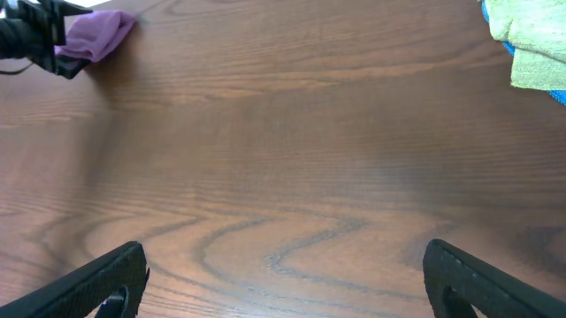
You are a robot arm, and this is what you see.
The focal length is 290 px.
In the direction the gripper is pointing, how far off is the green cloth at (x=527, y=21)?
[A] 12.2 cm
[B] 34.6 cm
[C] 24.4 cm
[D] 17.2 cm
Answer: C
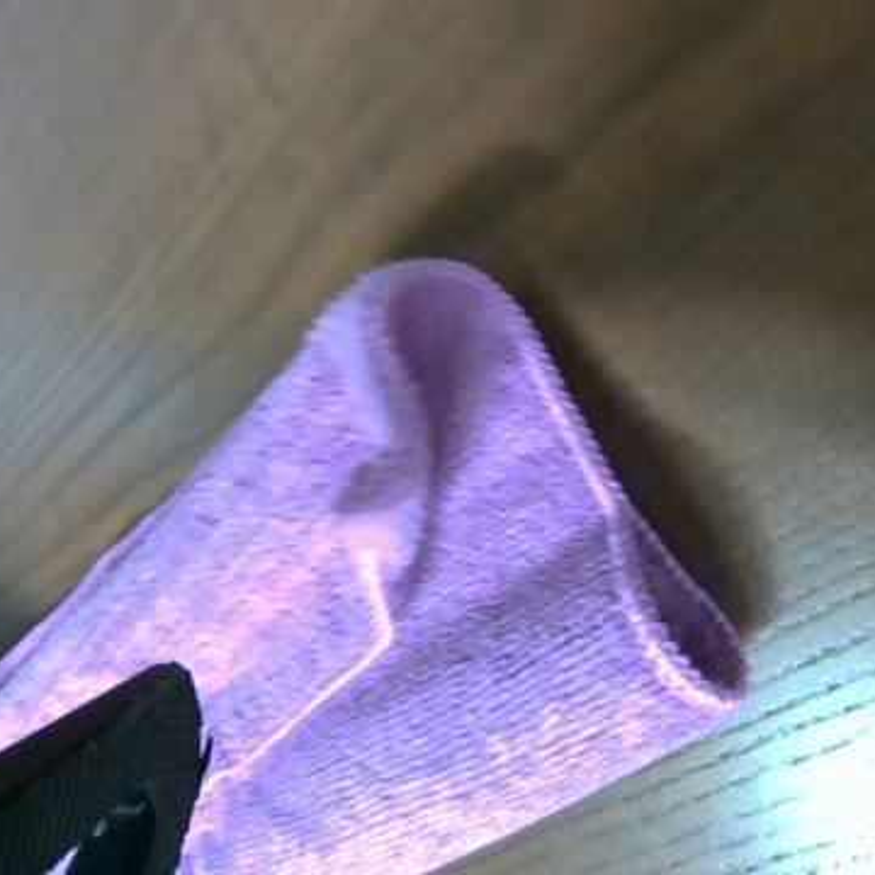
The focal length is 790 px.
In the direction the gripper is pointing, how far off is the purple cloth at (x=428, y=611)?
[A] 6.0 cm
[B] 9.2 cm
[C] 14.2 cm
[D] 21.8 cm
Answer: A
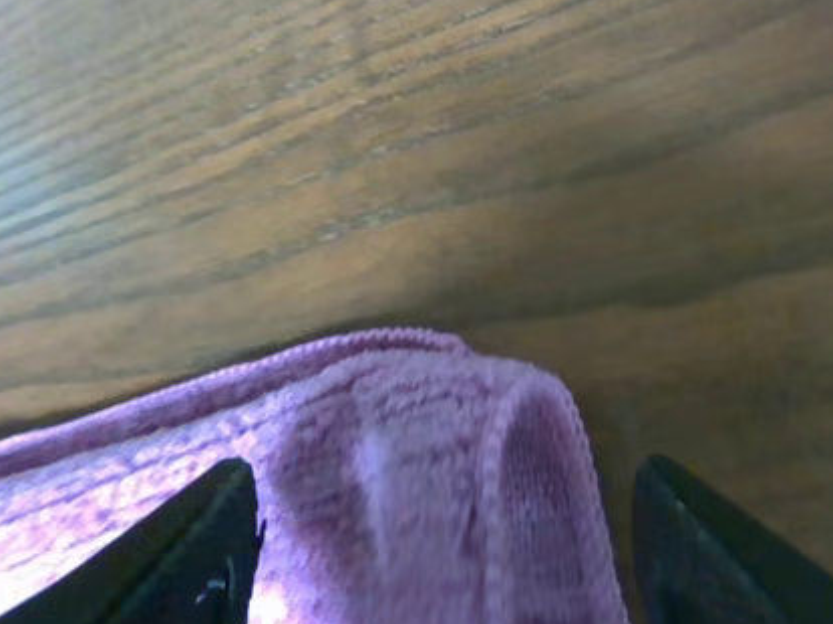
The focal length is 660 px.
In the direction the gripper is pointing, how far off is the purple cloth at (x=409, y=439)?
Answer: 0.8 cm.
